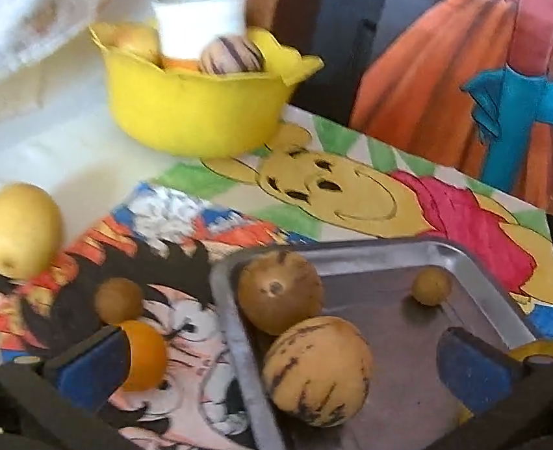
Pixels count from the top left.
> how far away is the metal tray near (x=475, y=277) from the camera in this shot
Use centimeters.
Maybe 33.9 cm.
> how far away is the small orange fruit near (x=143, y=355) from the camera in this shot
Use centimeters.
Maybe 21.7 cm.
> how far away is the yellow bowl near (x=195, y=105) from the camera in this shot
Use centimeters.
Maybe 37.9 cm.
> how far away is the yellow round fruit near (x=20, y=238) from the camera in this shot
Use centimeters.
Maybe 24.3 cm.
